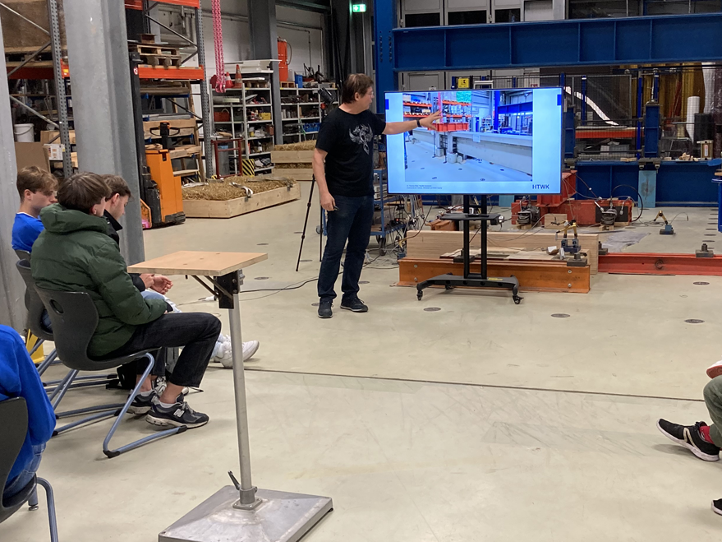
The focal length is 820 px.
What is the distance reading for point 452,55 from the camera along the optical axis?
1095 centimetres

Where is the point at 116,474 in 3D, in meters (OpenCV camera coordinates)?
(-1.11, 0.93, 3.81)

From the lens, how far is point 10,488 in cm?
266

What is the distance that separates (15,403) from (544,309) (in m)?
4.72

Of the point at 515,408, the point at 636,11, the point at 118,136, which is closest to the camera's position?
the point at 515,408

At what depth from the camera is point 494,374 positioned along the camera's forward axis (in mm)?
4928

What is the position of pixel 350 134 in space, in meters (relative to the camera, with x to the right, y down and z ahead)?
(-0.08, -1.05, 6.30)

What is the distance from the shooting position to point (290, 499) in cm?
337

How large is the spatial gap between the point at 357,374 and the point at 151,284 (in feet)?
4.80

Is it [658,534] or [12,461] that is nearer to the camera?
[12,461]

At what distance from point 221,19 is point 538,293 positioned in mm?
13160

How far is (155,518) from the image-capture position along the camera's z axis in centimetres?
337

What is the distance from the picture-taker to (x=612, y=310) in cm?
630

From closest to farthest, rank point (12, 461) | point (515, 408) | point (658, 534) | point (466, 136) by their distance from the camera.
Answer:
point (12, 461)
point (658, 534)
point (515, 408)
point (466, 136)

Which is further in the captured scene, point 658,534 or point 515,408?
point 515,408

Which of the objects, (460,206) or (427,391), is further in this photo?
(460,206)

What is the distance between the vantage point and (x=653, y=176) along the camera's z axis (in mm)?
12040

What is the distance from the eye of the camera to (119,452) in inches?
158

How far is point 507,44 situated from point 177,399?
26.5 ft

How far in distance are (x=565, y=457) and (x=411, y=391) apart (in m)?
1.17

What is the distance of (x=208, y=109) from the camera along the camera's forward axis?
15.6 m

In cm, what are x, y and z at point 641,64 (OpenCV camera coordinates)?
(377, -277, 1073)

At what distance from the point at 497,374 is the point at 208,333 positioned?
184 centimetres
